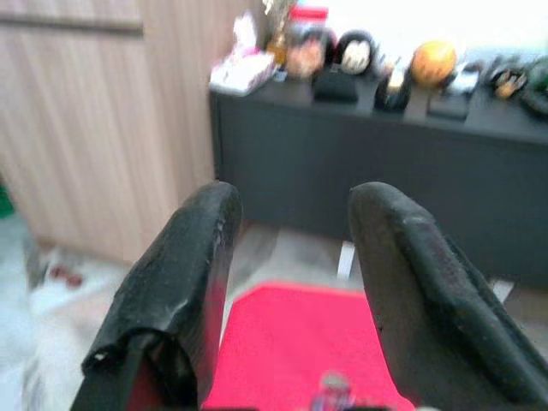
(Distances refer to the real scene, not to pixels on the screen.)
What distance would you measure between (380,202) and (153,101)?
65.1 cm

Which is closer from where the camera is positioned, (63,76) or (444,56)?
(63,76)

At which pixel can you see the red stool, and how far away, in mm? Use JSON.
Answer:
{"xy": [291, 334], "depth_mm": 408}

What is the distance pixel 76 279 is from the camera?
1037 mm

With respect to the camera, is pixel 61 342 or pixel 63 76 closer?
pixel 63 76

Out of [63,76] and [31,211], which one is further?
[31,211]

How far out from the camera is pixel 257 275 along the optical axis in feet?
3.61

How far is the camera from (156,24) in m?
0.60

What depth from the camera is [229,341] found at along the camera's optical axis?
1.305 ft

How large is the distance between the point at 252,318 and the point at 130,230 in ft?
1.93

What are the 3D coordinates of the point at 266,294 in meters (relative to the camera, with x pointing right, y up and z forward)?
(-0.008, -0.124, 0.461)

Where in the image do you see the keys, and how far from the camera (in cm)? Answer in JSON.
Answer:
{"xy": [330, 389], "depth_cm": 35.0}

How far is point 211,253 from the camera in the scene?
0.06 m

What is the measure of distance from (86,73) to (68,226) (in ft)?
1.66

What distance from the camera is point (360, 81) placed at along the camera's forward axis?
89.8cm

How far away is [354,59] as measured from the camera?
36.69 inches

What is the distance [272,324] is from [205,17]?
2.101ft

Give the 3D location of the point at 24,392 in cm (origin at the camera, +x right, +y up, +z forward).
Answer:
(-56.0, -43.2, 77.6)

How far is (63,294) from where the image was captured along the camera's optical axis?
996 millimetres
